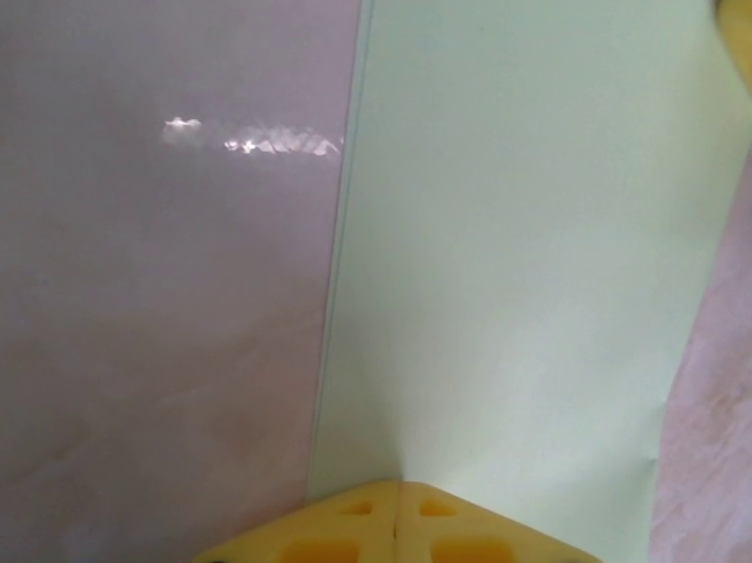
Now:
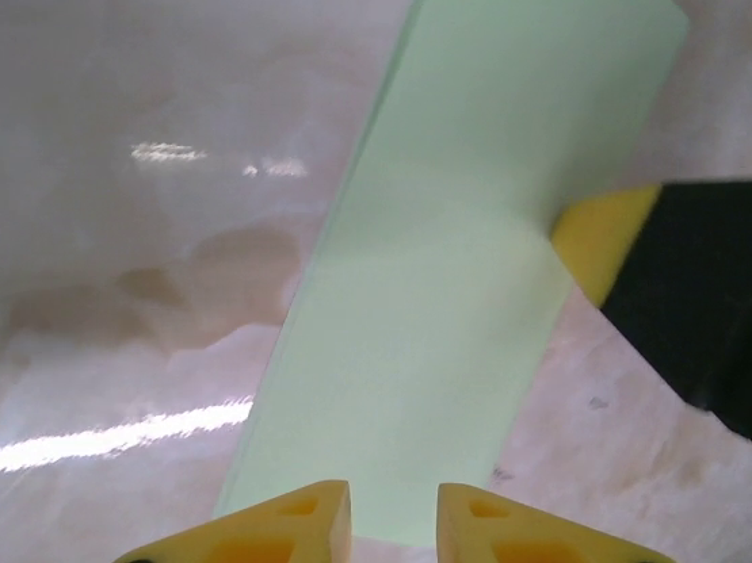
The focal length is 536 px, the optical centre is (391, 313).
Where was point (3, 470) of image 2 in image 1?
out of view
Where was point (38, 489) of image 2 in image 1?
out of view
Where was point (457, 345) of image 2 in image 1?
out of view
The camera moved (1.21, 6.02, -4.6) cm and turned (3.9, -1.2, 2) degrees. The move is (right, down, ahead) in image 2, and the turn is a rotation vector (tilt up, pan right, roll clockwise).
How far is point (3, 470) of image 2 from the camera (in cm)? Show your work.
Same point in image 1: out of view, so can't triangulate
Estimated depth: about 11.0 cm
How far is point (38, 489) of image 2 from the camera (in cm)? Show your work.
Same point in image 1: out of view, so can't triangulate
Estimated depth: about 11.4 cm
